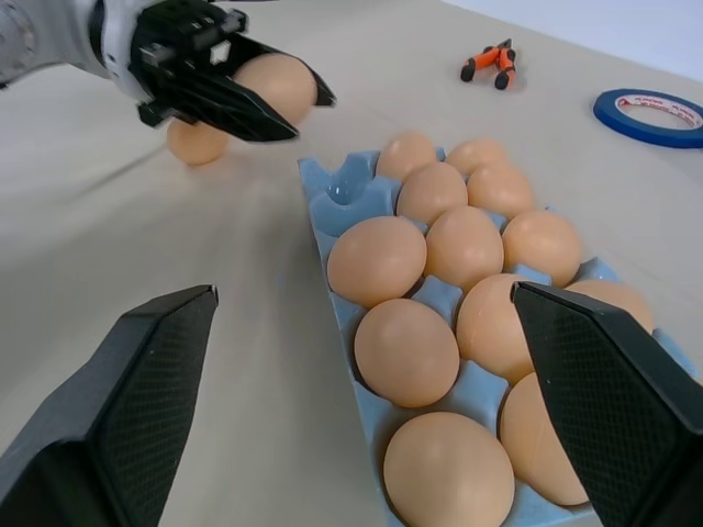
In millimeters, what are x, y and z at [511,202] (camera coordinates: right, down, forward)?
(95, -34, 246)

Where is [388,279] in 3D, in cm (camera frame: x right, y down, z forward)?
(2.0, 0.7, 19.7)

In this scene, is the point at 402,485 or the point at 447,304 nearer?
the point at 402,485

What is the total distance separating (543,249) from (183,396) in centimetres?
18.9

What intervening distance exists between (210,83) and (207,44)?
0.094ft

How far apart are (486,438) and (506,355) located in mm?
41

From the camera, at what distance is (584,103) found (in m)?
0.456

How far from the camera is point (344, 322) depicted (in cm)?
19.2

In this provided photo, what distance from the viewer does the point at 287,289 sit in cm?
24.9

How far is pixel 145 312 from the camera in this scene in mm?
77

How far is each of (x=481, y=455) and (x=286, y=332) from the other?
11.9cm

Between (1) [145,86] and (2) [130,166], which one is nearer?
(1) [145,86]

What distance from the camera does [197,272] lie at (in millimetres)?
257

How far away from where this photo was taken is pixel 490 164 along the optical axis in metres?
0.263

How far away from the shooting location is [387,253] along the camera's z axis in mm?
201

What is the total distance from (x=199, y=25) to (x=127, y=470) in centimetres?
24.3

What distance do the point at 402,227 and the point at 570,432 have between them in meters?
0.141

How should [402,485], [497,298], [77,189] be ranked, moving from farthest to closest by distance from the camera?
[77,189] → [497,298] → [402,485]

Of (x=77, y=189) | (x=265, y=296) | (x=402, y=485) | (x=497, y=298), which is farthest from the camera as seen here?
(x=77, y=189)

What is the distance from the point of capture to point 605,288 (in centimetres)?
19.2

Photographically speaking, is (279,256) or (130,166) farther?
(130,166)

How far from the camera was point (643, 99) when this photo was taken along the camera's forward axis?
46.1 centimetres

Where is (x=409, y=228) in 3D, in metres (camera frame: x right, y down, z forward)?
(0.031, -0.017, 0.211)
